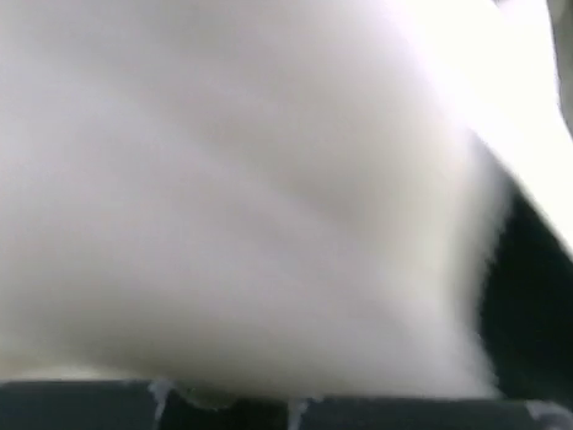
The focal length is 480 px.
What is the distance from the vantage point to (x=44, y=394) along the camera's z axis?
3.3cm

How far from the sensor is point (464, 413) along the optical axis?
0.100 ft

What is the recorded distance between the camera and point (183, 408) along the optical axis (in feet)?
0.13

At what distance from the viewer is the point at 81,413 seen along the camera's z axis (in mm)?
32

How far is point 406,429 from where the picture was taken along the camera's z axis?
30 millimetres

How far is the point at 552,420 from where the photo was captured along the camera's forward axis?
0.03 metres

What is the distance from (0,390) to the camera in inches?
1.33

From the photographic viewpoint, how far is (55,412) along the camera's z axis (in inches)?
1.27

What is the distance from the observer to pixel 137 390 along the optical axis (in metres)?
0.03
